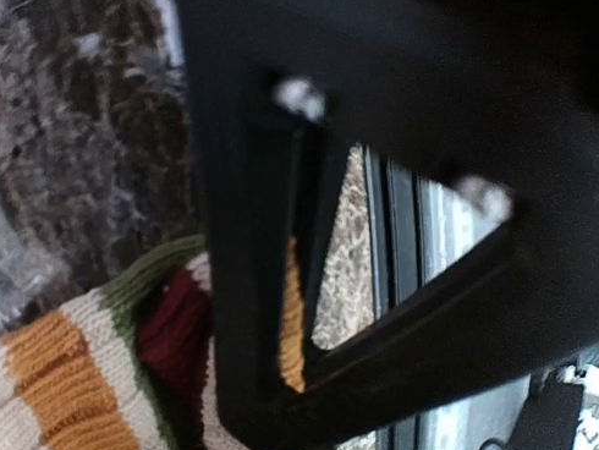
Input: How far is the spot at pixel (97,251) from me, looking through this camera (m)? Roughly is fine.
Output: It's roughly 0.07 m from the lens.
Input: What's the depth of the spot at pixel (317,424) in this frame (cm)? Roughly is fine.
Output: Somewhere near 6 cm.
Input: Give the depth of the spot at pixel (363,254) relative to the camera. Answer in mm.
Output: Close to 149 mm.
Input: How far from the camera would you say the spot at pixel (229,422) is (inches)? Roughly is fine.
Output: The depth is 3 in.
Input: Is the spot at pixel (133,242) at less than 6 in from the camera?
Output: Yep
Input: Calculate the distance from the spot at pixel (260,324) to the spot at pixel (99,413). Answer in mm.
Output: Roughly 33 mm.
